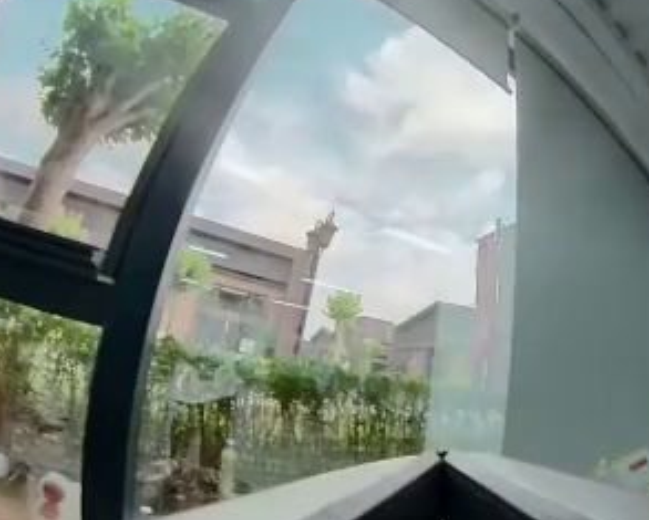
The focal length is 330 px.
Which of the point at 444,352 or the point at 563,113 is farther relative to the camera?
the point at 563,113

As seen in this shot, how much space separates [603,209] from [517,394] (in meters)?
1.083

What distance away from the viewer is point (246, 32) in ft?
2.551

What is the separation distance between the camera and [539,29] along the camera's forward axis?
1189 millimetres

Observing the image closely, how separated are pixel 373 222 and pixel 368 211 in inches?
1.14

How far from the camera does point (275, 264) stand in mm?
724

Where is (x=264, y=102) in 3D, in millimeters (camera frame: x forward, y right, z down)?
(772, -150, -360)

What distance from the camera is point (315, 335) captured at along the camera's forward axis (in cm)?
72.3

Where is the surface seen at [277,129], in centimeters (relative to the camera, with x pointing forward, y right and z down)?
(77.0, -11.4, -29.5)

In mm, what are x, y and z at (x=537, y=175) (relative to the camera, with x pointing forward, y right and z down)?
(1006, 730, -320)

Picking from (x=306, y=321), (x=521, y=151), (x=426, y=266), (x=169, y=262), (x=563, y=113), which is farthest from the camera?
(x=563, y=113)

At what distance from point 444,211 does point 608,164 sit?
128.6 centimetres

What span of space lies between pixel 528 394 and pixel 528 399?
1.3cm

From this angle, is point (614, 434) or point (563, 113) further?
point (563, 113)

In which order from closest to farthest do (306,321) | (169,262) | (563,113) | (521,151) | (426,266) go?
(169,262) < (306,321) < (426,266) < (521,151) < (563,113)

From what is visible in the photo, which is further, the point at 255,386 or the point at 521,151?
the point at 521,151

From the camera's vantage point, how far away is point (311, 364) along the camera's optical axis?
712 mm

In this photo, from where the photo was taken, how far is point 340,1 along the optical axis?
0.905 metres

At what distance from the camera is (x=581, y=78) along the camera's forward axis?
4.254 feet

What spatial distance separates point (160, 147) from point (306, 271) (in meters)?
0.387

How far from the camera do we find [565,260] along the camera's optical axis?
968mm

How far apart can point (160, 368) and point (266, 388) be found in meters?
0.211

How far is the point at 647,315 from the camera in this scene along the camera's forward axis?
119.7cm
